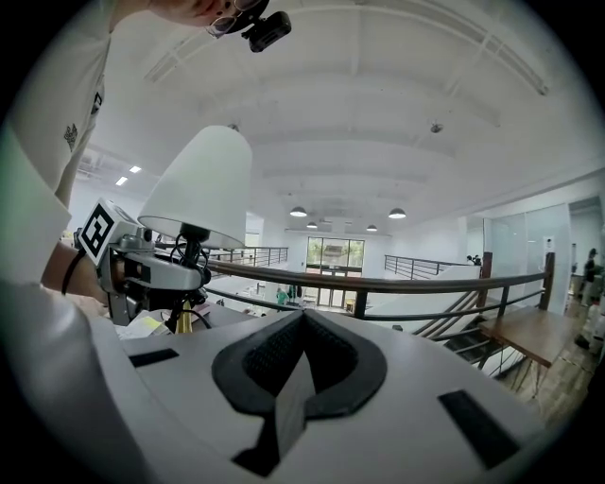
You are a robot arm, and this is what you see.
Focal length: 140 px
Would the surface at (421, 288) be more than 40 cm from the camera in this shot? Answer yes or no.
yes
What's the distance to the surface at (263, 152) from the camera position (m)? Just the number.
3.632
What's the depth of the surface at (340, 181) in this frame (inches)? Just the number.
186.2
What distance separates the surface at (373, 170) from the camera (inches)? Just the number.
155.7
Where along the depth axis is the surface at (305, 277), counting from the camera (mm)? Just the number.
828
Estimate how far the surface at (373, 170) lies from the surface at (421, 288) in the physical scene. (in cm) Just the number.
437.6
